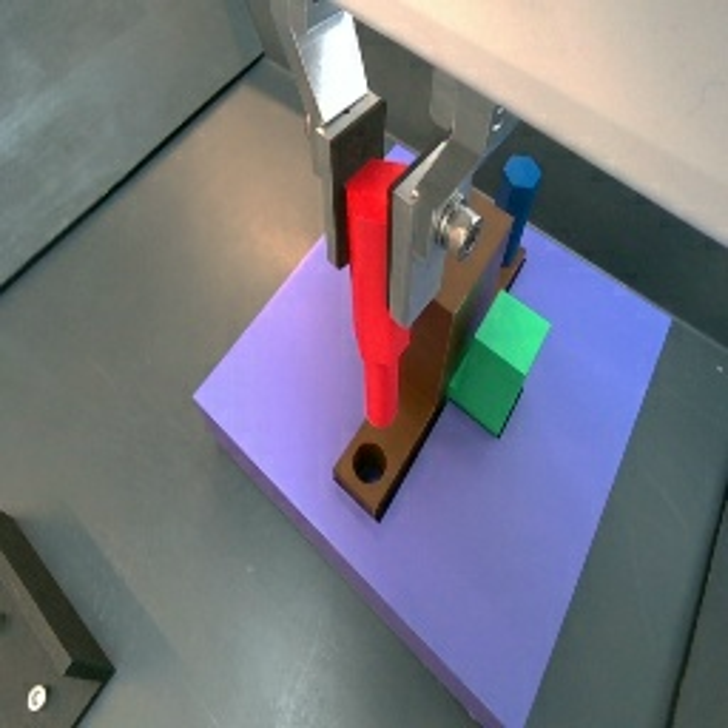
distance camera to the spot at pixel (x=331, y=63) (millimeters) ... 125
the spot at pixel (x=629, y=661) → the spot at pixel (x=143, y=533) length (millimeters) ... 316
the spot at pixel (x=331, y=63) distance from the spot at pixel (x=319, y=115) (millimeters) ... 11
the spot at pixel (x=38, y=476) observed depth (millimeters) ... 317
more distant: the spot at pixel (x=450, y=265) or the spot at pixel (x=356, y=706) ... spot at pixel (x=356, y=706)
which nearer the spot at pixel (x=319, y=115) vs the spot at pixel (x=143, y=533) ... spot at pixel (x=319, y=115)
